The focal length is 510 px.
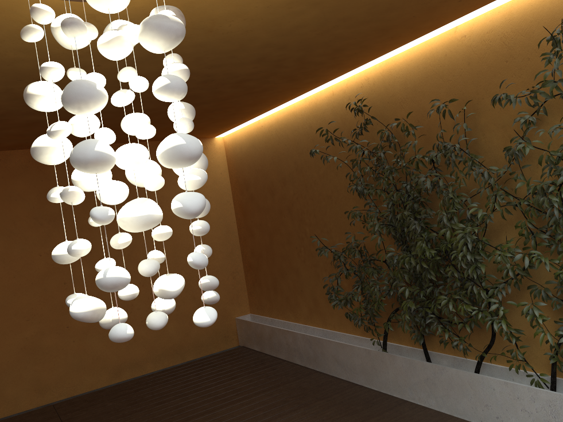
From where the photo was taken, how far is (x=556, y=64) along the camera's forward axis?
2932 millimetres

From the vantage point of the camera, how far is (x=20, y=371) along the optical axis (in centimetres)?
580

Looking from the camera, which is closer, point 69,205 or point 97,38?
point 97,38

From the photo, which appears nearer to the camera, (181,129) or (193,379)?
(181,129)

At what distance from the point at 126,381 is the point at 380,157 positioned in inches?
166

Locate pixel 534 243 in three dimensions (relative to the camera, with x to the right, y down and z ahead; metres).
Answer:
(1.65, 0.21, 3.34)

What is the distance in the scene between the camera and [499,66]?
359 cm

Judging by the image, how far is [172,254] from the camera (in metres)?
6.84

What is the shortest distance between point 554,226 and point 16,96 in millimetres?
3913

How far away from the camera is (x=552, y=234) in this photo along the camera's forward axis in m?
3.42

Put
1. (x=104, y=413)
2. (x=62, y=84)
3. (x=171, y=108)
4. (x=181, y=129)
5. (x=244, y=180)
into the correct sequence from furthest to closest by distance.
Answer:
(x=244, y=180) > (x=104, y=413) > (x=62, y=84) > (x=171, y=108) > (x=181, y=129)

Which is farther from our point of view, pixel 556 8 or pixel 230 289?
pixel 230 289

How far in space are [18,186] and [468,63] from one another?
5.02 meters

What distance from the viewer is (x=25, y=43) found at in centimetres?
289

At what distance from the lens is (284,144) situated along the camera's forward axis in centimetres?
603

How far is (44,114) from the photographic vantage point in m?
4.55

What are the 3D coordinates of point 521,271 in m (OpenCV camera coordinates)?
(1.55, 0.39, 3.29)

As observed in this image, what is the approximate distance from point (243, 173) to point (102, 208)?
5425 mm

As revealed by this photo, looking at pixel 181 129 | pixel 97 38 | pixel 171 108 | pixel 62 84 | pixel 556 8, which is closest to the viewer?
pixel 181 129

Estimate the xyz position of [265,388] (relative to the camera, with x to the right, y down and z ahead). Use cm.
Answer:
(-17, 186, 531)

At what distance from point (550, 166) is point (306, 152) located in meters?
2.90

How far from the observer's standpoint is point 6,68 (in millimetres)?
3241

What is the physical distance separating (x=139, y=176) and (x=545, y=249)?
2781 mm
